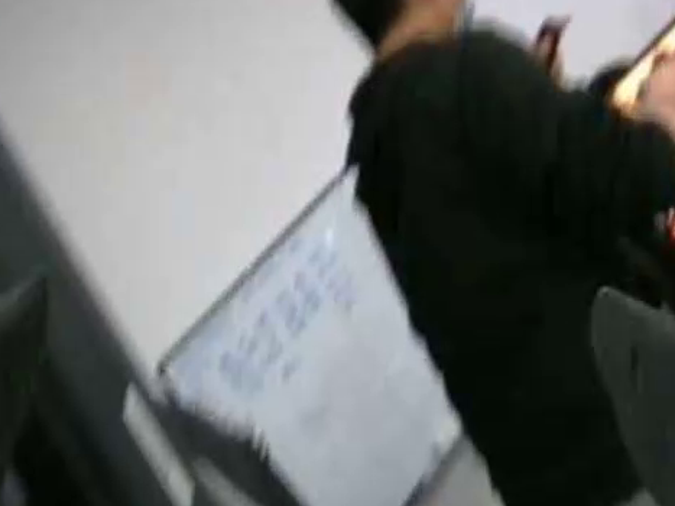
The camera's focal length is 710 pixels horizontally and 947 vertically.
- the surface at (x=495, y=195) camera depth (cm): 108.4
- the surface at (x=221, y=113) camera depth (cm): 303.9
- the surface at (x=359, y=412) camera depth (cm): 283.9
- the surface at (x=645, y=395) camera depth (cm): 11.7
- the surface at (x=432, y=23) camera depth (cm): 123.9
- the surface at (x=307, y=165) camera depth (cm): 309.4
